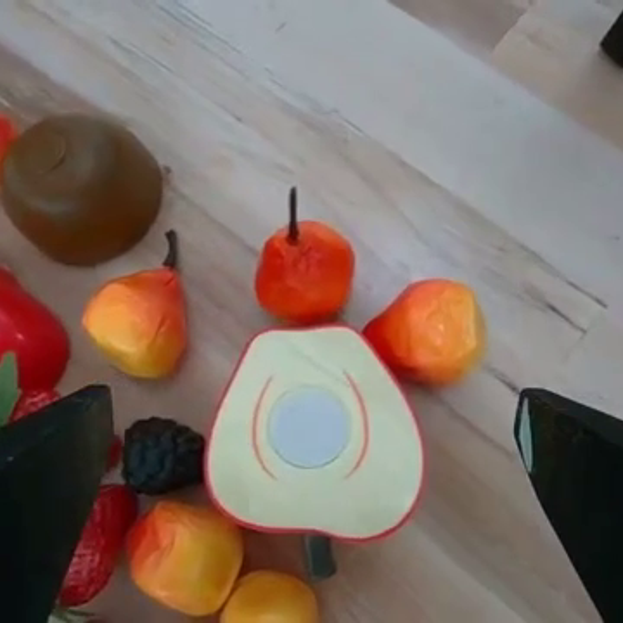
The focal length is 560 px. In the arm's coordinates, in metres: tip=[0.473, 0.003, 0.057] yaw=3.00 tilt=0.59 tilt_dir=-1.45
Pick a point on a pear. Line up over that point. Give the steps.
Pear: at (135, 324)
Spot straight below the gripper: (331, 416)
Offset right in the image ≈ -0.055 m
Offset up in the image ≈ 0.026 m
Image right, in the arm's axes = (cos(yaw), sin(yaw)) = (cos(3.00), sin(3.00)) = (-0.990, 0.141)
Image up, in the arm's axes = (-sin(yaw), cos(yaw)) = (-0.141, -0.990)
Move = offset right × image right + offset up × image up = -0.055 × (-0.990, 0.141) + 0.026 × (-0.141, -0.990) = (0.051, -0.033) m
Target = tip + move = (0.473, 0.003) + (0.051, -0.033) = (0.524, -0.030) m
Length of the move = √(0.051² + (-0.033)²) = 0.061 m
Lined up to begin with (within 0.02 m)? 0.061 ≥ 0.02, so no
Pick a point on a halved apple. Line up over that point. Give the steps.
Halved apple: at (312, 431)
Spot straight below the gripper: (331, 416)
Offset right in the image ≈ -0.006 m
Offset up in the image ≈ -0.004 m
Image right, in the arm's axes = (cos(yaw), sin(yaw)) = (cos(3.00), sin(3.00)) = (-0.990, 0.141)
Image up, in the arm's axes = (-sin(yaw), cos(yaw)) = (-0.141, -0.990)
Move = offset right × image right + offset up × image up = -0.006 × (-0.990, 0.141) + (-0.004) × (-0.141, -0.990) = (0.007, 0.003) m
Target = tip + move = (0.473, 0.003) + (0.007, 0.003) = (0.480, 0.006) m
Length of the move = √(0.007² + 0.003²) = 0.008 m
Lined up to begin with (within 0.02 m)? 0.008 < 0.02, so yes
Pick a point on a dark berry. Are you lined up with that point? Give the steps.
Dark berry: at (163, 454)
Spot straight below the gripper: (331, 416)
Offset right in the image ≈ -0.049 m
Offset up in the image ≈ -0.010 m
Image right, in the arm's axes = (cos(yaw), sin(yaw)) = (cos(3.00), sin(3.00)) = (-0.990, 0.141)
Image up, in the arm's axes = (-sin(yaw), cos(yaw)) = (-0.141, -0.990)
Move = offset right × image right + offset up × image up = -0.049 × (-0.990, 0.141) + (-0.010) × (-0.141, -0.990) = (0.050, 0.003) m
Target = tip + move = (0.473, 0.003) + (0.050, 0.003) = (0.523, 0.006) m
Length of the move = √(0.050² + 0.003²) = 0.050 m
Lined up (within 0.02 m)? 0.050 ≥ 0.02, so no
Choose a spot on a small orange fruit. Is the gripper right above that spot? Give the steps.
Small orange fruit: at (428, 329)
Spot straight below the gripper: (331, 416)
Offset right in the image ≈ 0.025 m
Offset up in the image ≈ 0.022 m
Image right, in the arm's axes = (cos(yaw), sin(yaw)) = (cos(3.00), sin(3.00)) = (-0.990, 0.141)
Image up, in the arm's axes = (-sin(yaw), cos(yaw)) = (-0.141, -0.990)
Move = offset right × image right + offset up × image up = 0.025 × (-0.990, 0.141) + 0.022 × (-0.141, -0.990) = (-0.028, -0.018) m
Target = tip + move = (0.473, 0.003) + (-0.028, -0.018) = (0.445, -0.015) m
Length of the move = √((-0.028)² + (-0.018)²) = 0.033 m
Lined up (within 0.02 m)? 0.033 ≥ 0.02, so no
